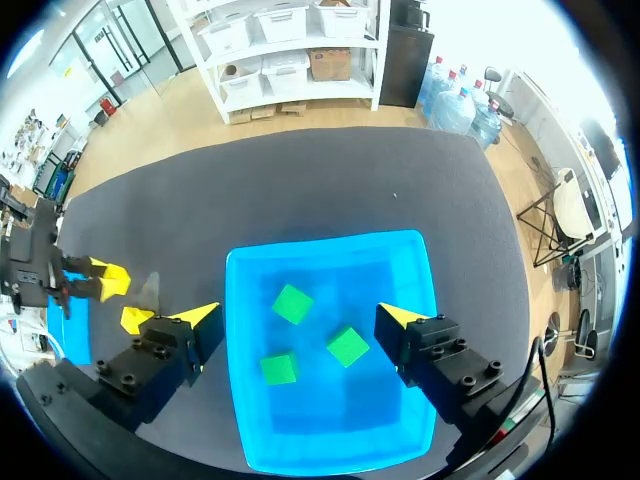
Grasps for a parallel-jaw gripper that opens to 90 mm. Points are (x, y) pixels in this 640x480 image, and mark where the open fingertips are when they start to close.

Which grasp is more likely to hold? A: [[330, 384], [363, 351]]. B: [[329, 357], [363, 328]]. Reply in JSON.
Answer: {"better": "B", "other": "finger_hits_object"}

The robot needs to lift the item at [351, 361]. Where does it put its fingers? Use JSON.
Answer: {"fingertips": [[326, 357], [364, 325]]}

